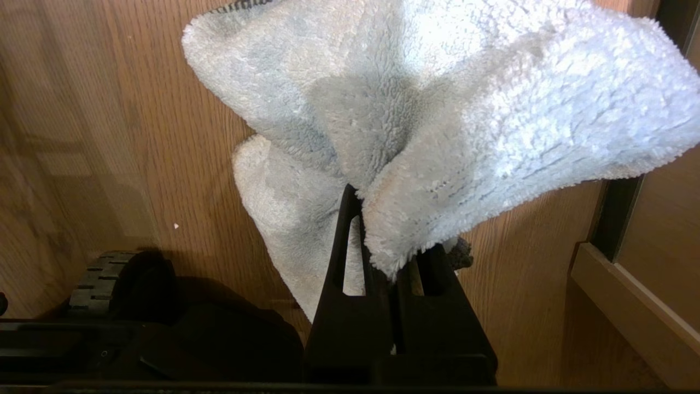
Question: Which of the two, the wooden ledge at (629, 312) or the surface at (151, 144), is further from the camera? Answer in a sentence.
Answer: In terms of distance to the camera, between the wooden ledge at (629, 312) and the surface at (151, 144) the larger belongs to the surface at (151, 144).

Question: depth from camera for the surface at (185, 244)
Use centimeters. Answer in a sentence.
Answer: The camera is separated from the surface at (185, 244) by 50.7 centimeters.

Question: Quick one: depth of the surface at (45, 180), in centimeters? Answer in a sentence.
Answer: The surface at (45, 180) sits 47.8 centimeters from the camera.

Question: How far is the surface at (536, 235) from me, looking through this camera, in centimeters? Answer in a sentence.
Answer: In camera coordinates, the surface at (536, 235) has a depth of 38.5 centimeters.

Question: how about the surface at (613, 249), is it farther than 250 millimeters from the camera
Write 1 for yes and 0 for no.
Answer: 1

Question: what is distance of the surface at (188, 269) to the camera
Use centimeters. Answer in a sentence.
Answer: The depth of the surface at (188, 269) is 52.4 centimeters.

